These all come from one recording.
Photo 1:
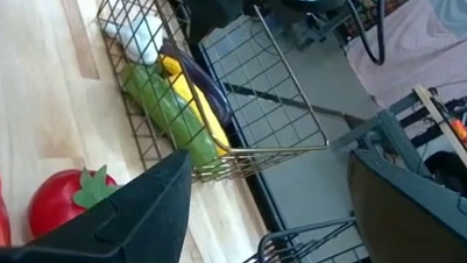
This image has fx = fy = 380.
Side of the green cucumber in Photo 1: left.
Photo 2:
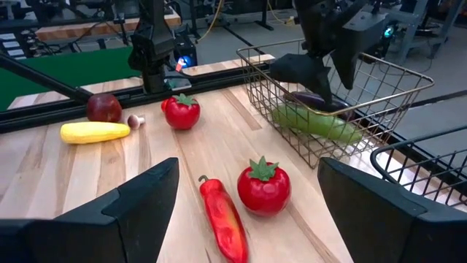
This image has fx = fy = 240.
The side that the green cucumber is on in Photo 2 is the right.
